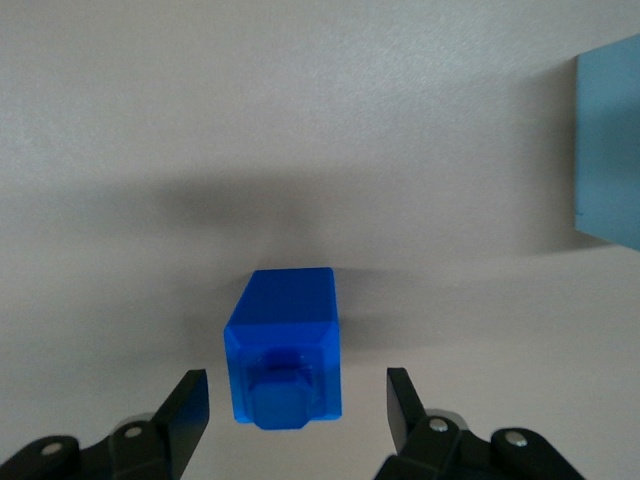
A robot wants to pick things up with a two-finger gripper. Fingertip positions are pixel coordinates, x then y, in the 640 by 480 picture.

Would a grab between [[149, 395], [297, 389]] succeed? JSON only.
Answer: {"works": false, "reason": "finger_hits_object"}

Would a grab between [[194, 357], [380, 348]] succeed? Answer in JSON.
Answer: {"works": true}

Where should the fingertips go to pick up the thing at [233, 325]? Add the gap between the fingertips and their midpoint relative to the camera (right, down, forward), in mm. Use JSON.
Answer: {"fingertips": [[209, 352], [363, 345]], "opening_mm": 68, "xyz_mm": [-17, 48, 169]}

